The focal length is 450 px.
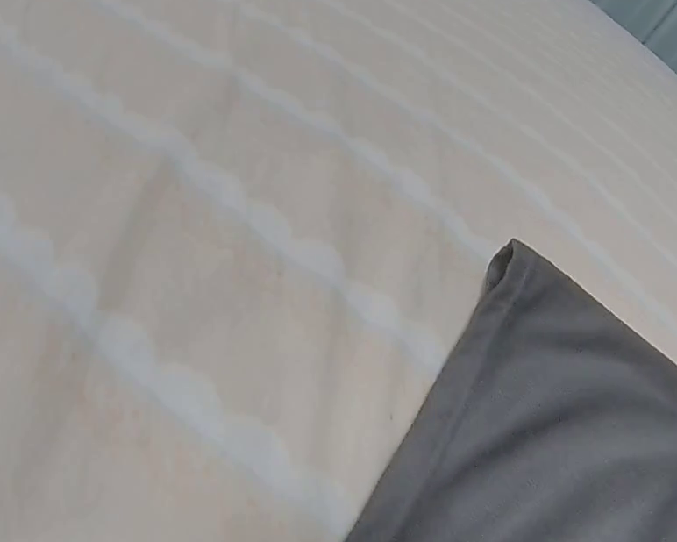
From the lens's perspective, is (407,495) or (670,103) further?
(670,103)

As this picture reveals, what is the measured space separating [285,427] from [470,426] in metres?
0.068

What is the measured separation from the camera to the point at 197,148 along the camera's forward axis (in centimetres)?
22.2

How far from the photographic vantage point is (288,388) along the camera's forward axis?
0.517 ft

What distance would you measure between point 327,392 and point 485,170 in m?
0.186

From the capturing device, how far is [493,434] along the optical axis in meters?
0.157

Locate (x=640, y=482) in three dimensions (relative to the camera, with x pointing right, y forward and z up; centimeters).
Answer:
(13.3, 15.8, -9.0)

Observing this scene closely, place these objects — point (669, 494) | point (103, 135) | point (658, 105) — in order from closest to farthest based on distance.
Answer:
1. point (669, 494)
2. point (103, 135)
3. point (658, 105)

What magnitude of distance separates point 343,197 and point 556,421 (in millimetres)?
142

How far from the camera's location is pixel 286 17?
34.3 cm

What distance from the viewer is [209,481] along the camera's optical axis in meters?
0.132

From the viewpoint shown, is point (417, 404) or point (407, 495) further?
point (417, 404)

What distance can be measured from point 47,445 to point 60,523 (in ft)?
0.078

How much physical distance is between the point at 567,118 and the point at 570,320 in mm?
268

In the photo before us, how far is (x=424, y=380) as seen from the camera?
6.79 inches

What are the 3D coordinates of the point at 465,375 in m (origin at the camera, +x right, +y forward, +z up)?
(0.049, 0.171, -0.040)

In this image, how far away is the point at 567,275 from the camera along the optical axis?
0.716 ft

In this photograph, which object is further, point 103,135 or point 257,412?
point 103,135

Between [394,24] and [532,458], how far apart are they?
377 mm

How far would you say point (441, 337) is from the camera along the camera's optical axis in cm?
18.7

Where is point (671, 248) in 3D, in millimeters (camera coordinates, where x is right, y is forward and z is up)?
(261, 310, 33)

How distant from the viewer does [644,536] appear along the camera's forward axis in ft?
0.462

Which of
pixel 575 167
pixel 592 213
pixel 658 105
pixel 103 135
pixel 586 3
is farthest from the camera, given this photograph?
pixel 586 3
